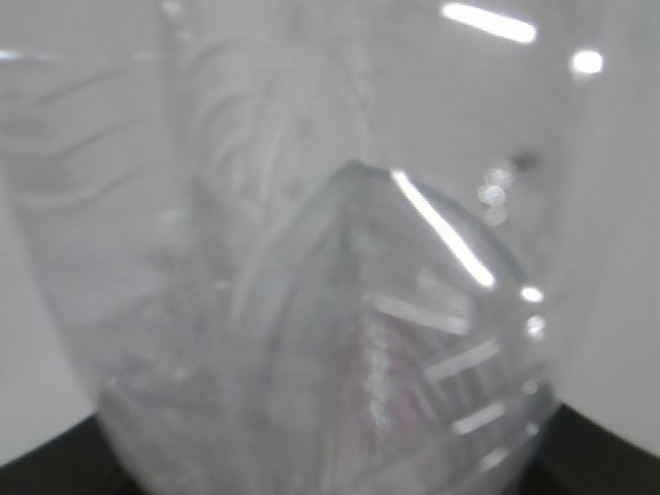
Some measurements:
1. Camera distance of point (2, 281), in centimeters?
18.3 centimeters
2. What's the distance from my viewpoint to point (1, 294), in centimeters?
18.2 centimeters
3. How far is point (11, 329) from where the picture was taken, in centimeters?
18.0 centimeters
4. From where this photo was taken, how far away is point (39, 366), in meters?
0.178 meters
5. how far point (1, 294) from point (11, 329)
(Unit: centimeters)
1.3 centimeters
